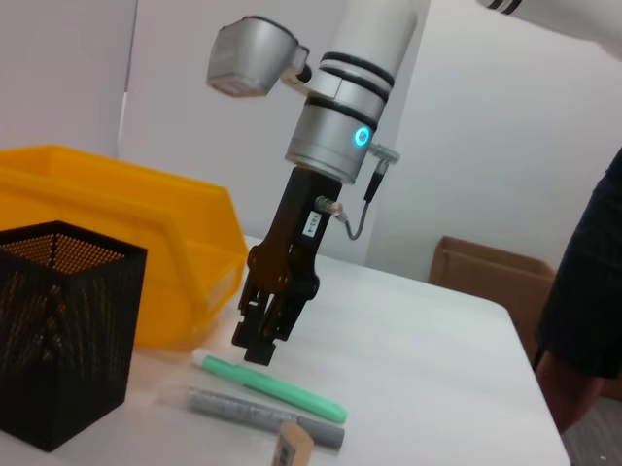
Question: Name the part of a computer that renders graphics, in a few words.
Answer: The graphics processing unit (GPU)

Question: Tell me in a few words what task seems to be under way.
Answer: Robot arm picking up stationery

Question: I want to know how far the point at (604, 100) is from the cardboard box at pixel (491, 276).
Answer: about 0.92 m

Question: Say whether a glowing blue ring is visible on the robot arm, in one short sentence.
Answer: Yes, there is a glowing blue ring on the arm.

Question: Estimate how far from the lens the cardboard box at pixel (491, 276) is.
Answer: about 2.48 m

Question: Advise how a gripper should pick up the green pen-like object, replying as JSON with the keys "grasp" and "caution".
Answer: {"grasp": "Close the fingers across its narrow width, near the middle of its length", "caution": "Grip gently and avoid knocking the grey object lying beside it"}

